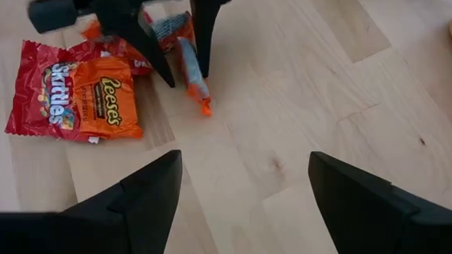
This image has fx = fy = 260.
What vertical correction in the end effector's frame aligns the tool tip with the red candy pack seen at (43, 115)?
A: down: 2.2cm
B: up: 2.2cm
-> A: down: 2.2cm
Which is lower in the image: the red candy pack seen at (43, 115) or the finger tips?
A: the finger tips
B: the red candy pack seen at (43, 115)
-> A: the finger tips
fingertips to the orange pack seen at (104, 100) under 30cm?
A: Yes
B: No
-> A: Yes
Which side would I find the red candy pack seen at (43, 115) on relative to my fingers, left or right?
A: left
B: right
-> A: left
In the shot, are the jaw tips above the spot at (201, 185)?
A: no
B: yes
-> B: yes
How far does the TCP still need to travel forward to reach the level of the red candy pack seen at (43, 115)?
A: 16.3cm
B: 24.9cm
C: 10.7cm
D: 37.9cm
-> C: 10.7cm
